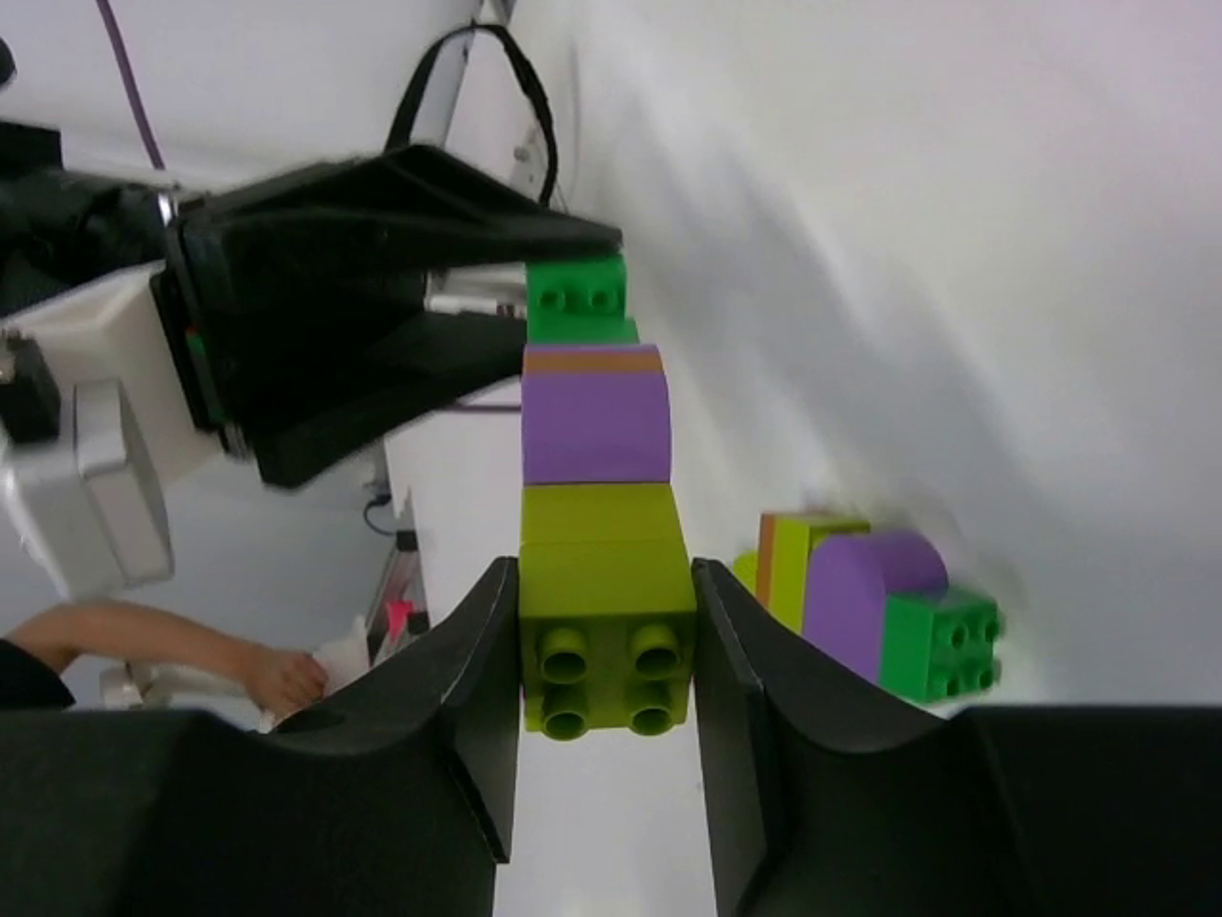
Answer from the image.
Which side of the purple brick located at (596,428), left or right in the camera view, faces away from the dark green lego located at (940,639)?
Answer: left
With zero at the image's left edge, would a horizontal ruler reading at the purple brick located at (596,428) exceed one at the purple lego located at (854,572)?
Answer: no
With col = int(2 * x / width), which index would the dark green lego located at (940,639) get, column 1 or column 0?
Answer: column 1
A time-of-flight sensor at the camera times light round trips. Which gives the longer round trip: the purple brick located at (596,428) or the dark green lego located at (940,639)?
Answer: the dark green lego
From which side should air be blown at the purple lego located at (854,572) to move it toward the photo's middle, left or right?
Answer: right
